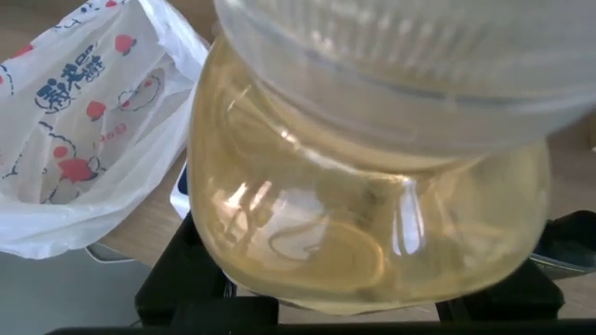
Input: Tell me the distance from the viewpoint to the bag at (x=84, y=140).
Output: 43.0 centimetres
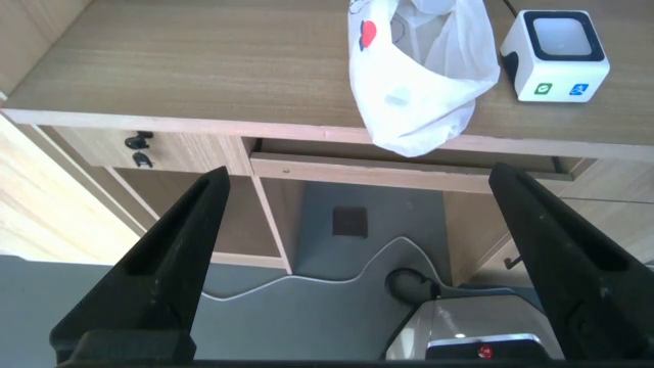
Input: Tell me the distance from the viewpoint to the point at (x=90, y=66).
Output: 49.6 centimetres
